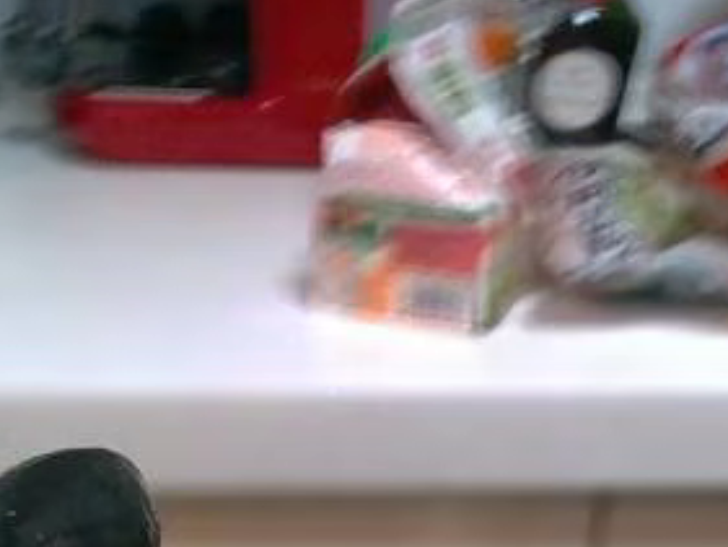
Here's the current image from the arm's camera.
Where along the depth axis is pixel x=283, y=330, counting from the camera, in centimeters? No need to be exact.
35 centimeters
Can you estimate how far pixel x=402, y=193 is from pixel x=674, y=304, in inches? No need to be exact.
4 inches
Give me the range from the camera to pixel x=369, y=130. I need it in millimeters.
342 millimeters
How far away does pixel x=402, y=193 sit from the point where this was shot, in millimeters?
342 millimeters
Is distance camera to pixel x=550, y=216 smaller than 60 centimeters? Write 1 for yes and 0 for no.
1
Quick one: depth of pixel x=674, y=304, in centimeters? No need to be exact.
38 centimeters
